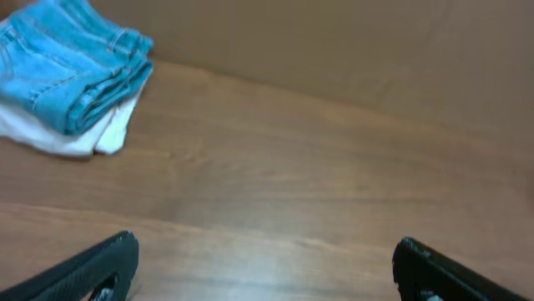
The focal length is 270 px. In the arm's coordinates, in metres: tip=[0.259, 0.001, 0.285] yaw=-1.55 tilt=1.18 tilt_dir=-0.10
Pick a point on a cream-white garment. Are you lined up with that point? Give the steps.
Cream-white garment: at (57, 137)
Spot straight below the gripper: below the picture
Gap right in the picture ≈ -0.233 m
Gap up in the picture ≈ 0.222 m
Picture right, in the arm's axes = (cos(yaw), sin(yaw)) = (cos(-1.55), sin(-1.55)) = (0.021, -1.000)
Picture up, in the arm's axes = (-sin(yaw), cos(yaw)) = (1.000, 0.021)
Move = gap right × picture right + gap up × picture up = -0.233 × (0.021, -1.000) + 0.222 × (1.000, 0.021) = (0.217, 0.238) m
New position = tip + move = (0.259, 0.001) + (0.217, 0.238) = (0.476, 0.239) m
Distance to move = √(0.217² + 0.238²) = 0.322 m
Lined up (within 0.02 m)? 0.322 ≥ 0.02, so no
